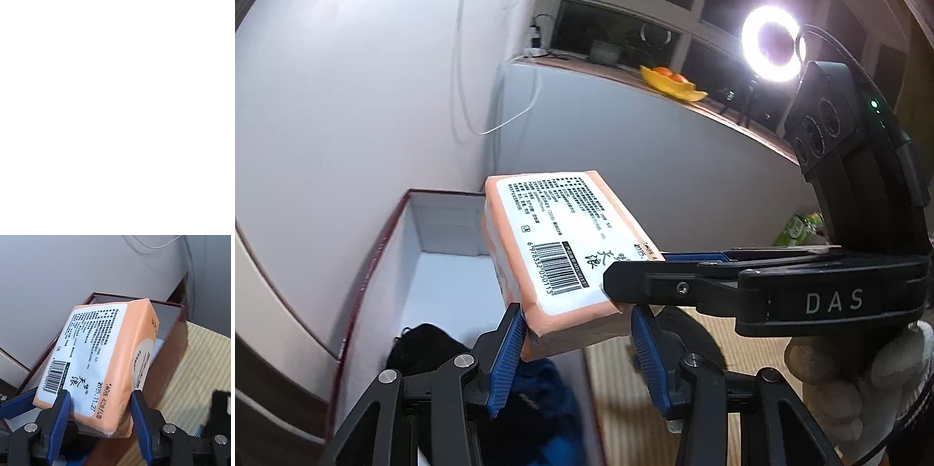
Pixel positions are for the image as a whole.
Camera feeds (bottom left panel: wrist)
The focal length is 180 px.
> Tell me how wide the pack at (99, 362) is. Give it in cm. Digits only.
7.9
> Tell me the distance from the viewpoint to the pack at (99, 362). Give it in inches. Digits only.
4.6
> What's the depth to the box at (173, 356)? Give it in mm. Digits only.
237
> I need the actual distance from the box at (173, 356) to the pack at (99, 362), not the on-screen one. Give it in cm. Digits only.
16.0
